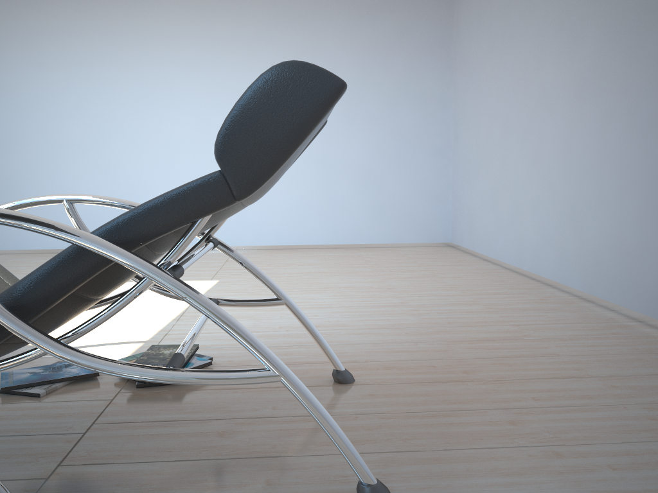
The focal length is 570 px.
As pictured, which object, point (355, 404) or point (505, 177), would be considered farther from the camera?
point (505, 177)

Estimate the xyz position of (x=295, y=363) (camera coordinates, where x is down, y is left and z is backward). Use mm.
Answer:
(455, 129, -2223)

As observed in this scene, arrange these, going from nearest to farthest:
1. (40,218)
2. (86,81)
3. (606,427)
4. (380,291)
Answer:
(40,218) → (606,427) → (380,291) → (86,81)

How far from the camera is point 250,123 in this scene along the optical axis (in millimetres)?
1168

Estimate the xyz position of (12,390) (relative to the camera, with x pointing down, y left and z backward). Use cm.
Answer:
(48, 106, -192)

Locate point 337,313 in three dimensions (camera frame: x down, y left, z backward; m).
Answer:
(0.36, -0.05, -3.05)

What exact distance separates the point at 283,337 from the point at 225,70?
13.1 ft

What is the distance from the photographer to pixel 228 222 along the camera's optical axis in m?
5.98

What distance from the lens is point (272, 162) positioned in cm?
118

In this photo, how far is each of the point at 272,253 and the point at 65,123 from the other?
2.49 meters

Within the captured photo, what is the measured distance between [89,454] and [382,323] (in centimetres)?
162

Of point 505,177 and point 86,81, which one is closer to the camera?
point 505,177

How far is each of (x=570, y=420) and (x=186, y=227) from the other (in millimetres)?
1225

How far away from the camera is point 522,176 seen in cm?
422

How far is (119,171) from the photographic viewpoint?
585 cm

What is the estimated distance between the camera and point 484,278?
4.12 meters

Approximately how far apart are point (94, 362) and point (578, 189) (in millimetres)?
3033

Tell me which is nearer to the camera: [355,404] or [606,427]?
[606,427]

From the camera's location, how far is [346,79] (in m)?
5.90

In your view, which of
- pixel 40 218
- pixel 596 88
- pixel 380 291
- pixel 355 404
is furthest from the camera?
pixel 380 291

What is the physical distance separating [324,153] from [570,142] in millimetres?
2930

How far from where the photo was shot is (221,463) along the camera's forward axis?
1434 mm

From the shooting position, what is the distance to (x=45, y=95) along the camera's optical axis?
18.8ft
